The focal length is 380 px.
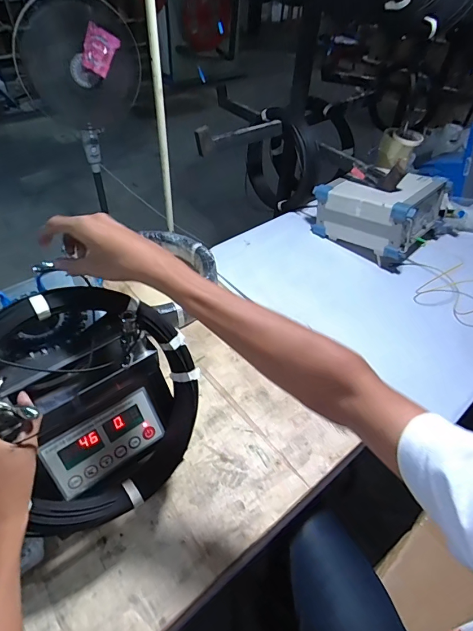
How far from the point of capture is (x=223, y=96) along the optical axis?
1.398m

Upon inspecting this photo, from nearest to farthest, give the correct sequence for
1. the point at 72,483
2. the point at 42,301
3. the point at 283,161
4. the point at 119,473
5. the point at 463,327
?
the point at 42,301 < the point at 72,483 < the point at 119,473 < the point at 463,327 < the point at 283,161

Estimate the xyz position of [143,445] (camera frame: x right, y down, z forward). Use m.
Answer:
(-0.136, 0.190, 0.553)

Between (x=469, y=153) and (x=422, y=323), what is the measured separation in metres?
0.688

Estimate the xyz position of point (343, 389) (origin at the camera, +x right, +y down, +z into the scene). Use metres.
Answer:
(0.107, 0.074, 0.379)

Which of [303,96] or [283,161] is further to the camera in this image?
[283,161]

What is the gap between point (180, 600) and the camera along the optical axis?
52.7cm

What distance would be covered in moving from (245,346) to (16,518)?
0.293 m

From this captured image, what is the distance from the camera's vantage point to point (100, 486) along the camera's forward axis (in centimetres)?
53.4

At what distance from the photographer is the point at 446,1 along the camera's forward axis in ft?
2.767

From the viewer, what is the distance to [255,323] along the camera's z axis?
40.6 cm

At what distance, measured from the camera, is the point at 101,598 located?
52.3cm

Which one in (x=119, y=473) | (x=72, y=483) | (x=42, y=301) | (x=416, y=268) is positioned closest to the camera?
(x=42, y=301)

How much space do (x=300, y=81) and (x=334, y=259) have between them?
53.0 cm

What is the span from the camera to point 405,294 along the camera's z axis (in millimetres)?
1030

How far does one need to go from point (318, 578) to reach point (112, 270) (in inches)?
22.38

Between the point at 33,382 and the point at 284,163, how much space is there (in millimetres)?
1186

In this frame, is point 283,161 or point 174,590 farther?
point 283,161

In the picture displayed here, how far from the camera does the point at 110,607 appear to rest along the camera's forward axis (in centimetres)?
51.7

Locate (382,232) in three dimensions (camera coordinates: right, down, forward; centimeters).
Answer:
(39.8, -22.7, 103.5)

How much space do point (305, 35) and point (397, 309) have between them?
774 millimetres

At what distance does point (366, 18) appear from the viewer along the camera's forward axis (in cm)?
79.4

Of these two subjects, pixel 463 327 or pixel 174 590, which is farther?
pixel 463 327
